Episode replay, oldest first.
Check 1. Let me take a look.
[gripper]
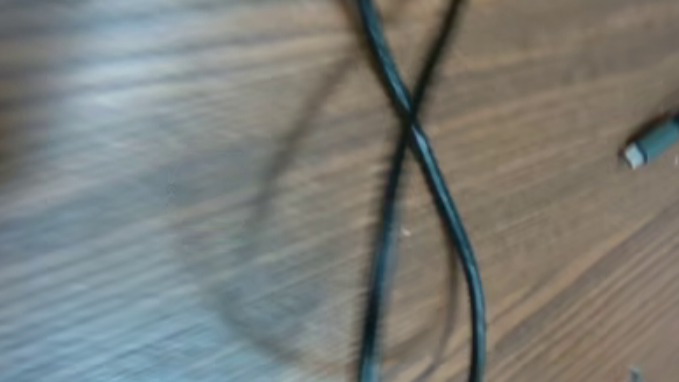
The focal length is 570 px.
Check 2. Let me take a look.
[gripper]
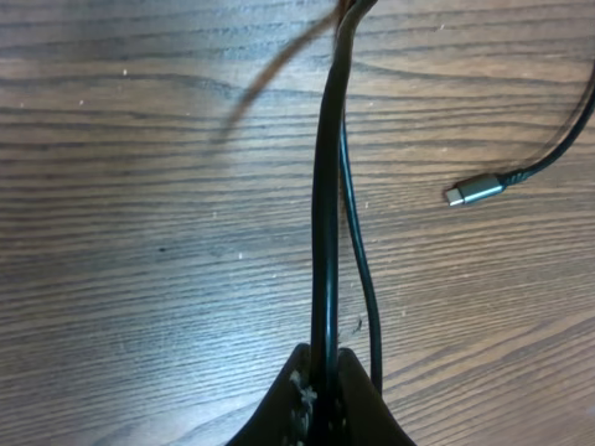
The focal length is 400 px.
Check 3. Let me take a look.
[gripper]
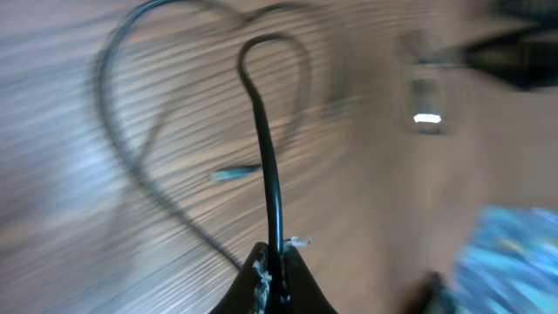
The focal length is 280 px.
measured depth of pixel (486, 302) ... 0.88 meters
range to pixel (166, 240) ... 0.22 meters
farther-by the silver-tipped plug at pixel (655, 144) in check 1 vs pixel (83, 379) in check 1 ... 0.10 meters
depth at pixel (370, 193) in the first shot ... 0.17 meters
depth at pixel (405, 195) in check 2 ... 0.20 meters
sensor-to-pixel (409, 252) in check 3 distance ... 0.48 meters
